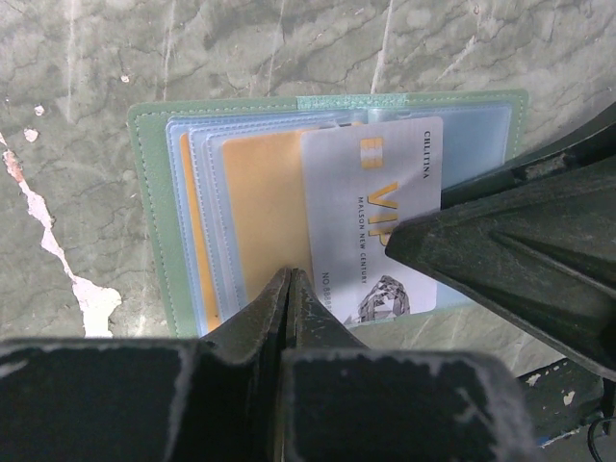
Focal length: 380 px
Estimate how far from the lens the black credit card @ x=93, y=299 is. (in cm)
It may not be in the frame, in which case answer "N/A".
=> N/A
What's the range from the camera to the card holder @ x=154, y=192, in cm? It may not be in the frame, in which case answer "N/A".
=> Approximately 13.9 centimetres.
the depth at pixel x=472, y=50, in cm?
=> Approximately 15.3 centimetres.
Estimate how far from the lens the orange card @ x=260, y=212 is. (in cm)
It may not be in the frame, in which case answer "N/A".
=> Approximately 14.9 centimetres.
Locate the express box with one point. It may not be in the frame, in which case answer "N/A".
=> N/A
